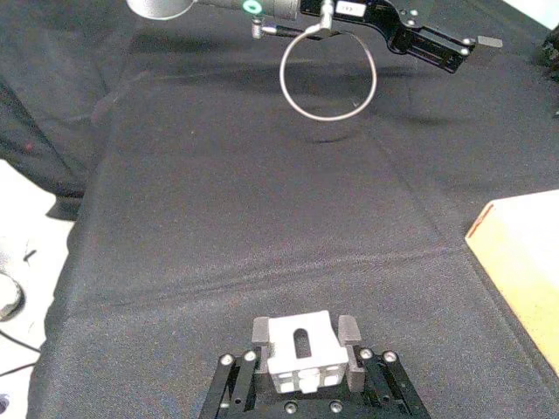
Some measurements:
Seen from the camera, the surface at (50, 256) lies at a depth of 106.2 centimeters.
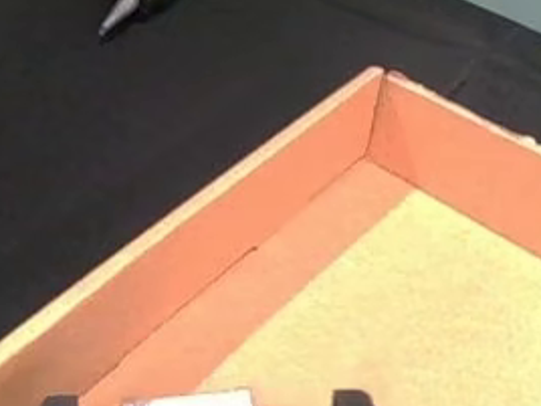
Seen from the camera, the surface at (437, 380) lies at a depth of 24.6 centimeters.
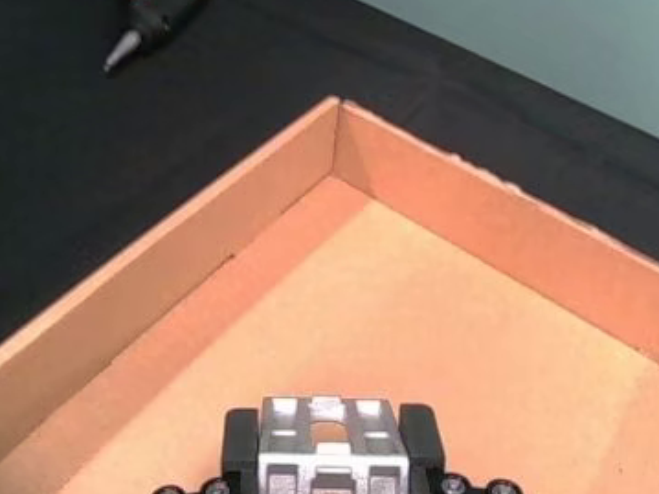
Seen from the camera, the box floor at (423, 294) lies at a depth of 28.4 centimeters.
